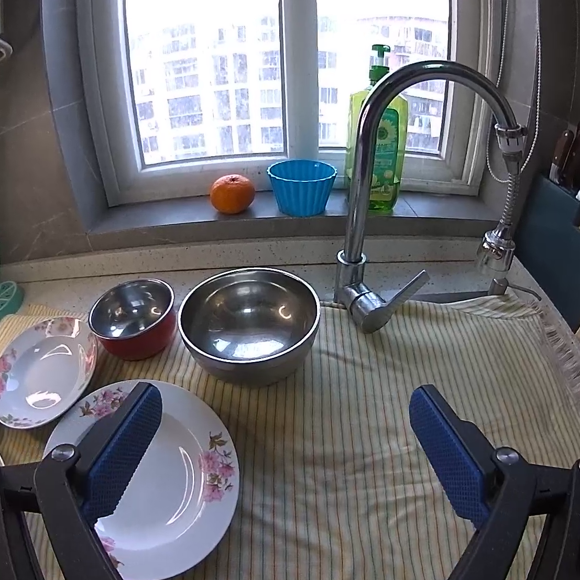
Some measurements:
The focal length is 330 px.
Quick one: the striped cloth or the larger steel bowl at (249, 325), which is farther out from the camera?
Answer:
The larger steel bowl
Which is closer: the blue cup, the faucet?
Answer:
The faucet
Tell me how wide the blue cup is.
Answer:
0.092 m
